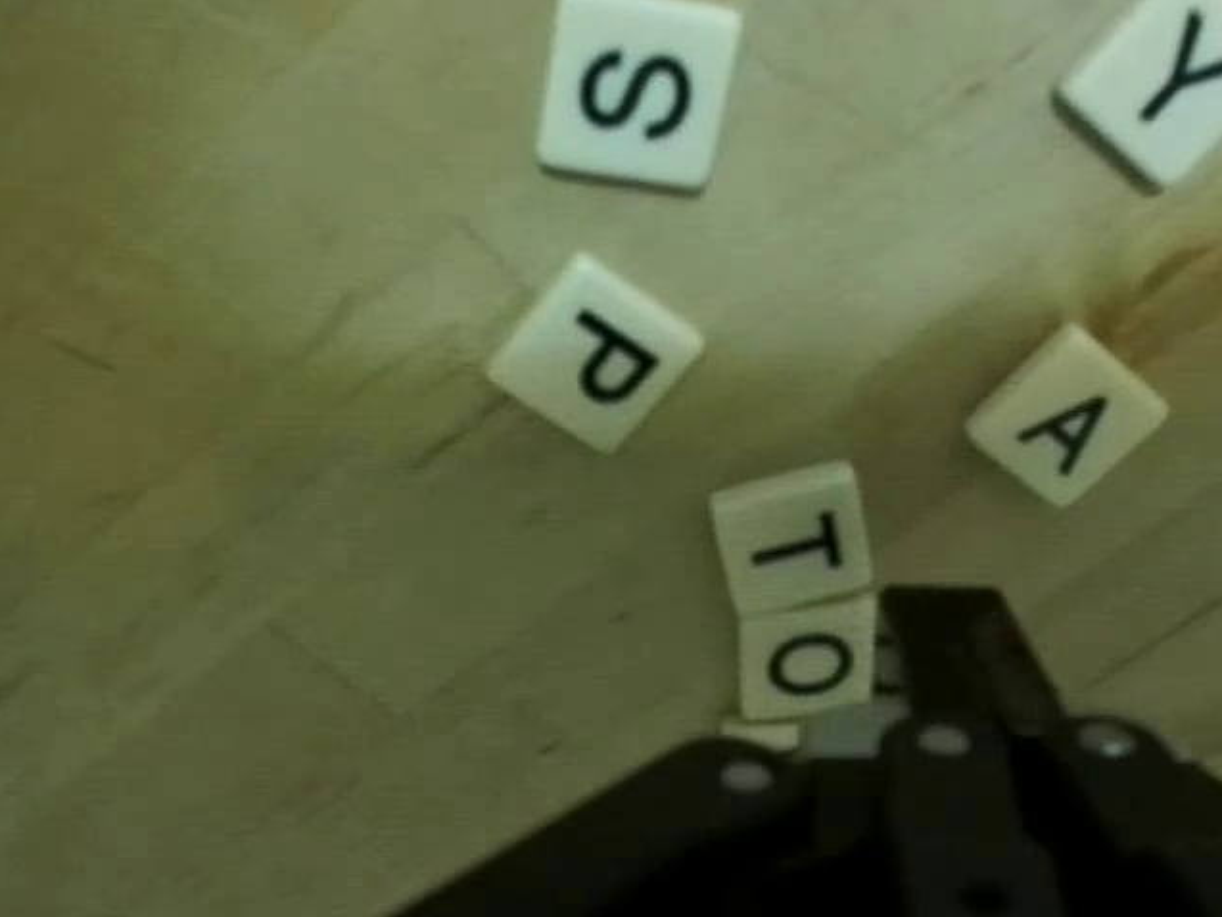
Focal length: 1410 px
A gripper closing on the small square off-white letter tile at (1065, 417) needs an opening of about 19 millimetres.
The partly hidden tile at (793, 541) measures 19 millimetres across.
